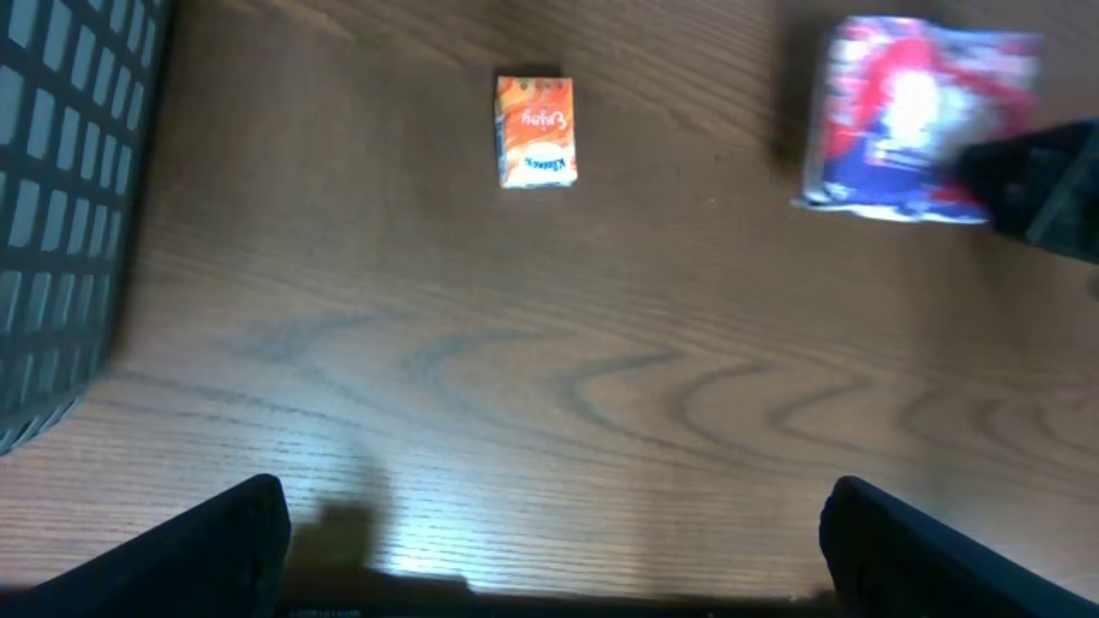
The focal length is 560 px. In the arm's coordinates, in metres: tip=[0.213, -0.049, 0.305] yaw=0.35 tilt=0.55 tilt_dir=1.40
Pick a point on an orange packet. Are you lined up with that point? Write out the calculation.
Orange packet: pixel (536, 138)
Where the gripper would land: (422, 360)
Offset right in the picture ≈ 0.072 m
Offset up in the picture ≈ 0.158 m
Picture right, in the arm's axes = (cos(yaw), sin(yaw)) = (cos(0.35), sin(0.35)) = (0.939, 0.343)
Picture up, in the arm's axes = (-sin(yaw), cos(yaw)) = (-0.343, 0.939)
Move = offset right · picture right + offset up · picture up = 0.072 · (0.939, 0.343) + 0.158 · (-0.343, 0.939) = (0.013, 0.173) m
Goal = tip + move = (0.213, -0.049) + (0.013, 0.173) = (0.226, 0.124) m
Length of the move = √(0.013² + 0.173²) = 0.173 m
Lined up (within 0.02 m)? 0.173 ≥ 0.02, so no
